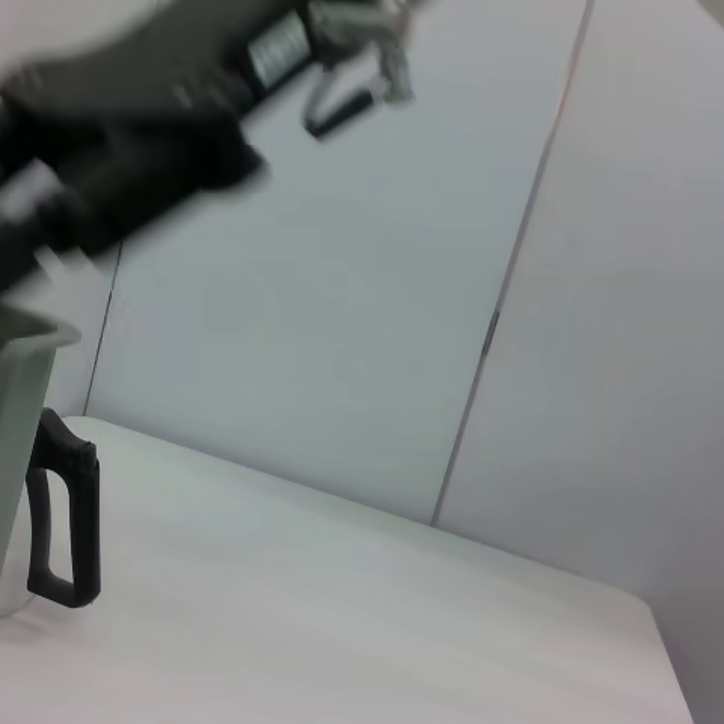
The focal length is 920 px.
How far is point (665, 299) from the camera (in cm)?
83.6
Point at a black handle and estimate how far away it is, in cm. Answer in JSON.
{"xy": [61, 453], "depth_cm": 49.6}
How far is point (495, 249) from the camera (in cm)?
87.6
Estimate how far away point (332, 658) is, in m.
0.58
